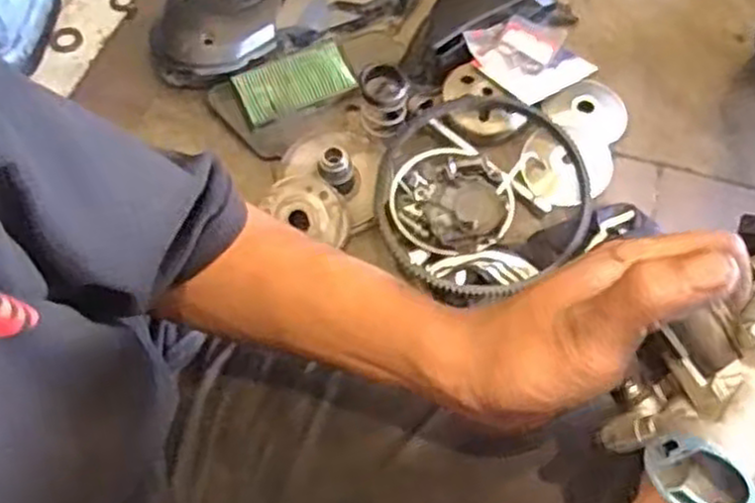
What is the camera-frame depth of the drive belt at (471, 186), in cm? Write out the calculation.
Edge pixels: (374, 199), (593, 199)
Physical size across the line of sight ≈ 28.0 cm
Size in the image = 593 − 374 = 219 px
Focal length ≈ 760 px
Distance from the camera = focal length × physical size / size in the image = 760 × 28.0 / 219 = 97.2 cm
